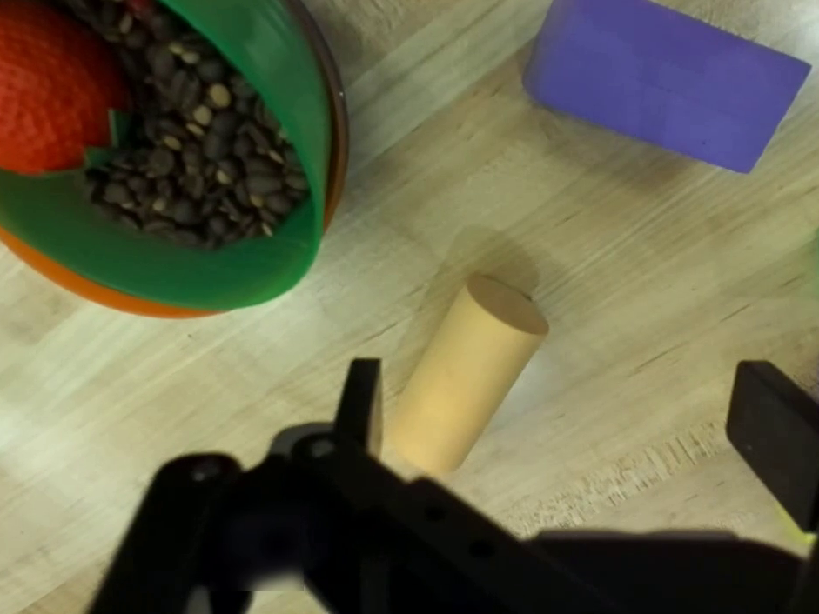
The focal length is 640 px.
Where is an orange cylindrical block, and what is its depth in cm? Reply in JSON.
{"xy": [492, 331], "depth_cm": 23.5}
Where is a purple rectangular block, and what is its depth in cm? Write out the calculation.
Pixel: (638, 68)
Opposite edges: (540, 33), (782, 119)
Apparent size = √((782 − 540)² + (119 − 33)²) = 257 px
Physical size ≈ 8.0 cm
Depth = focal length × physical size ÷ apparent size = 640 × 8.0 ÷ 257 = 19.9 cm
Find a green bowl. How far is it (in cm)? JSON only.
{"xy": [236, 276], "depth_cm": 21.6}
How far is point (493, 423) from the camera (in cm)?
30.5
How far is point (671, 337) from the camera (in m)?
0.28
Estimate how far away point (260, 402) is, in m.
0.30
